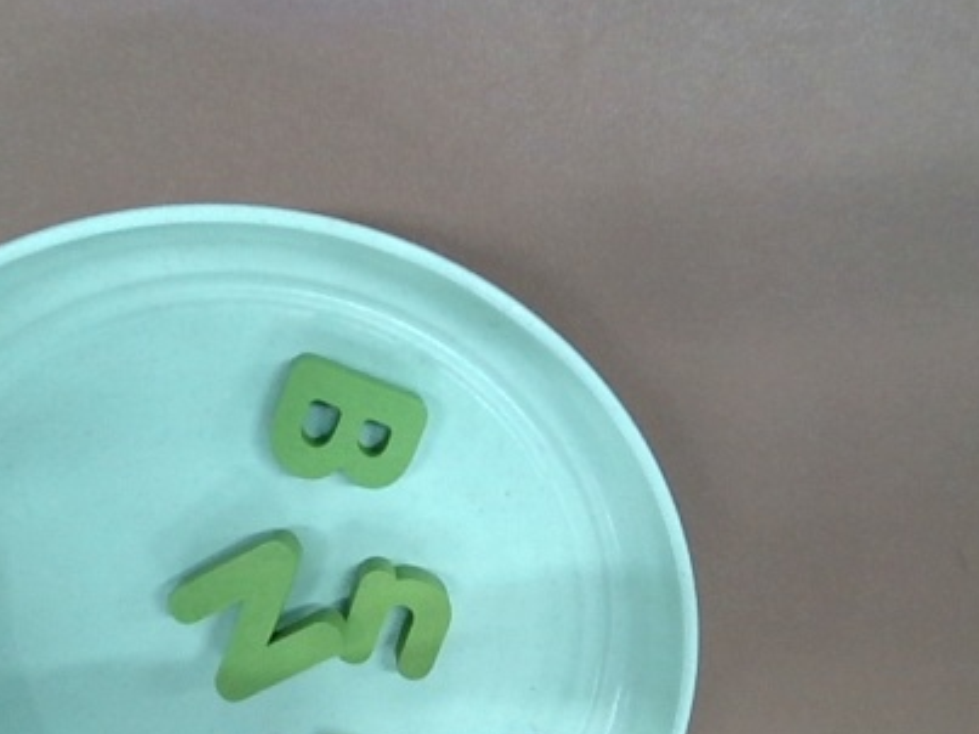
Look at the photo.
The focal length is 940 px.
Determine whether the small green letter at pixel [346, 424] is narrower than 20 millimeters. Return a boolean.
false
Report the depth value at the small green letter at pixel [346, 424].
202 millimeters
